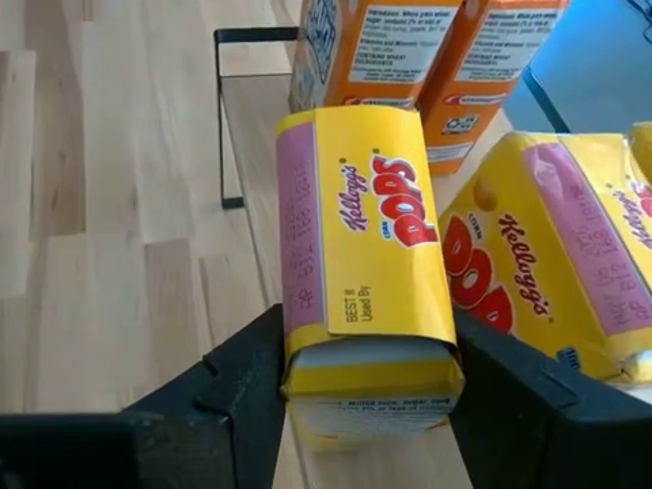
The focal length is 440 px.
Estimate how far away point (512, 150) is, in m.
0.120
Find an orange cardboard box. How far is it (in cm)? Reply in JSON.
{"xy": [501, 27], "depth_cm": 17.4}
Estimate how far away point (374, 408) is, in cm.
9.3
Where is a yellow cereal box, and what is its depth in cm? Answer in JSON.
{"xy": [575, 270], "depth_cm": 10.6}
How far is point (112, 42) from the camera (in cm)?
48.3
